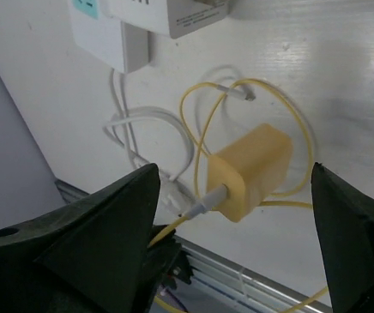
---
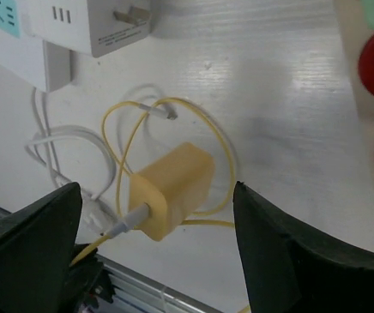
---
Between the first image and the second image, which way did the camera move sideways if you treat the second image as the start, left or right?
left

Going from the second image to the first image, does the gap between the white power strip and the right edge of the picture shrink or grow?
shrink

